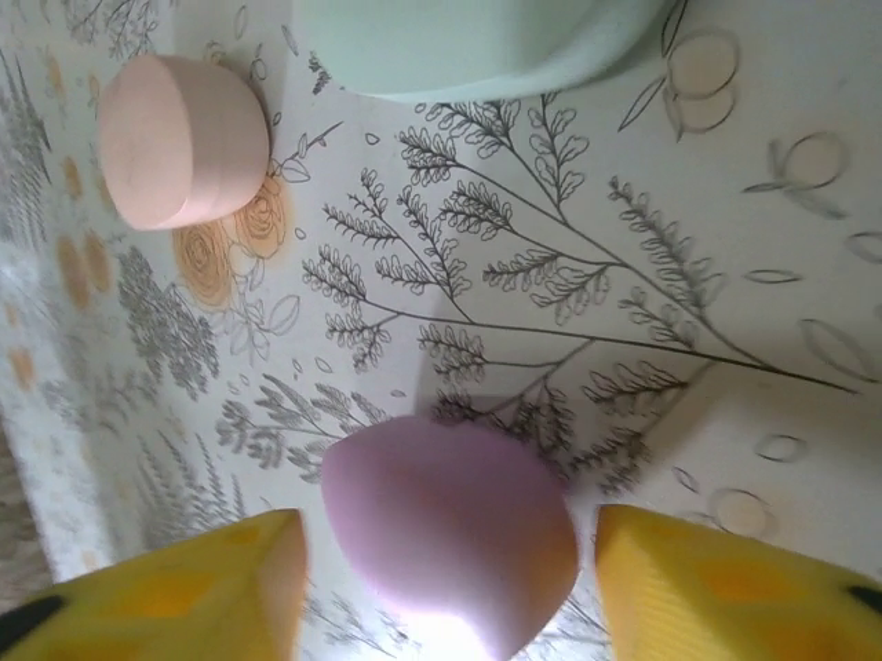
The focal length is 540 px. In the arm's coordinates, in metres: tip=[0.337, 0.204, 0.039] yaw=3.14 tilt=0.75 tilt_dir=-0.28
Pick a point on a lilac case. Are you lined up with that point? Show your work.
Lilac case: at (448, 530)
Going straight down, the gripper lands at: (451, 534)
Offset right in the image ≈ 0.002 m
Offset up in the image ≈ 0.005 m
Image right, in the arm's axes = (cos(yaw), sin(yaw)) = (cos(3.14), sin(3.14)) = (-1.000, 0.002)
Image up, in the arm's axes = (-sin(yaw), cos(yaw)) = (-0.002, -1.000)
Move = offset right × image right + offset up × image up = 0.002 × (-1.000, 0.002) + 0.005 × (-0.002, -1.000) = (-0.002, -0.005) m
Target = tip + move = (0.337, 0.204) + (-0.002, -0.005) = (0.335, 0.199) m
Length of the move = √((-0.002)² + (-0.005)²) = 0.005 m
Lined up (within 0.02 m)? 0.005 < 0.02, so yes
